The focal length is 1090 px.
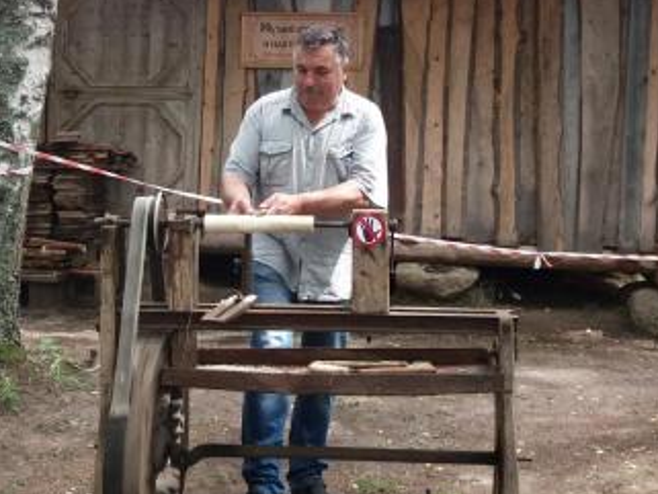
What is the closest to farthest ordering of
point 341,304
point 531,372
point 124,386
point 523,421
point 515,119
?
point 124,386 → point 341,304 → point 523,421 → point 531,372 → point 515,119

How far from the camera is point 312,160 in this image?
4.02 meters

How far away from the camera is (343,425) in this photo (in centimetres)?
573

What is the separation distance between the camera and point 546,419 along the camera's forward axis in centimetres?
589

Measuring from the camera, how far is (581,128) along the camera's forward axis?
8.29m

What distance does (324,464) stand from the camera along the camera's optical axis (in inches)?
173

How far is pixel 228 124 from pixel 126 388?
19.3 ft

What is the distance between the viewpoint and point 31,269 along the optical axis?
27.5 ft

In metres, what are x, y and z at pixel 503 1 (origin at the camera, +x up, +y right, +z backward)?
(1.86, 1.32, -8.24)

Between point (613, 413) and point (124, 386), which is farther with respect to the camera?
point (613, 413)

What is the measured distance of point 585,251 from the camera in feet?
27.2

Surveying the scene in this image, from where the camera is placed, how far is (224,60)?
8.61m

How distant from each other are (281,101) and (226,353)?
3.73 feet

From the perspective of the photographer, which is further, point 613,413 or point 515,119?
point 515,119

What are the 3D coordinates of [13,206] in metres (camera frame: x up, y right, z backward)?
(0.23, -1.75, -6.00)

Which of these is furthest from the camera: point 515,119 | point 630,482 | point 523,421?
point 515,119

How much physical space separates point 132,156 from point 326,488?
489 cm

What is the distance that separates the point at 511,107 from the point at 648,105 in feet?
3.25

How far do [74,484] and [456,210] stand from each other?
14.8ft

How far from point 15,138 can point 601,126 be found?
14.5 feet

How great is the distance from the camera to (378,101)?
849 cm

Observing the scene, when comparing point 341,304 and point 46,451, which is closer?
point 341,304

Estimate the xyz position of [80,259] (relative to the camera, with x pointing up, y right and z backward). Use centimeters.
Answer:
(-10, -193, -845)
